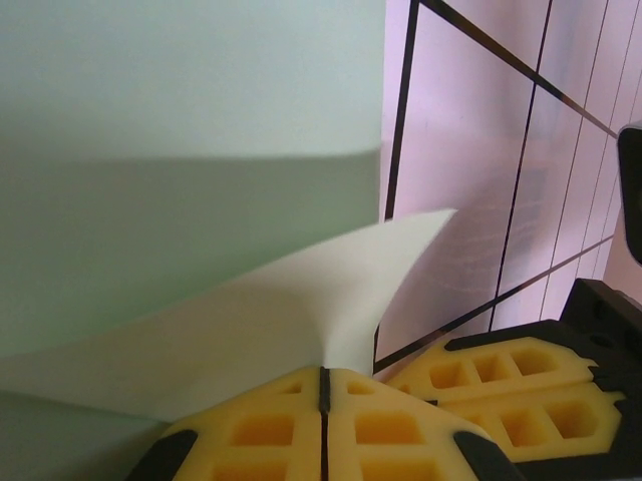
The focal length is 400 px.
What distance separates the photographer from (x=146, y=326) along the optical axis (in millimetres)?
61

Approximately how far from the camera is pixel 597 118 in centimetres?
27.3

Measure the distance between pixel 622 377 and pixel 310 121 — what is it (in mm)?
101

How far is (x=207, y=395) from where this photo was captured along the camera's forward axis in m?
0.072

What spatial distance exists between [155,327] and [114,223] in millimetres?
17

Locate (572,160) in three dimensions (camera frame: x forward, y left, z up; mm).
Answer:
(244, -157, 51)

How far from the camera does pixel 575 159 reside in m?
0.250

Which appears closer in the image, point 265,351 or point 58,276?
point 58,276

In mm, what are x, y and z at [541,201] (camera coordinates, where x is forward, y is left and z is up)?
(212, -119, 22)

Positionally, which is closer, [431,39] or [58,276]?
[58,276]

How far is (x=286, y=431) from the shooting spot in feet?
0.233

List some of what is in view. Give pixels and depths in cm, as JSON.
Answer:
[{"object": "paper", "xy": [181, 200], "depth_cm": 6.2}]

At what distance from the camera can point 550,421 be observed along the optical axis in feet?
0.308

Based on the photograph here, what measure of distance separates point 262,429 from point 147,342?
1.05 inches

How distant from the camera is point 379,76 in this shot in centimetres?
9.1

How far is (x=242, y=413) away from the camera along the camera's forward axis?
2.76 inches

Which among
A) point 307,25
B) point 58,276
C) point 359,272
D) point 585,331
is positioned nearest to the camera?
point 58,276

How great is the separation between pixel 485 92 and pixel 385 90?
0.192 feet
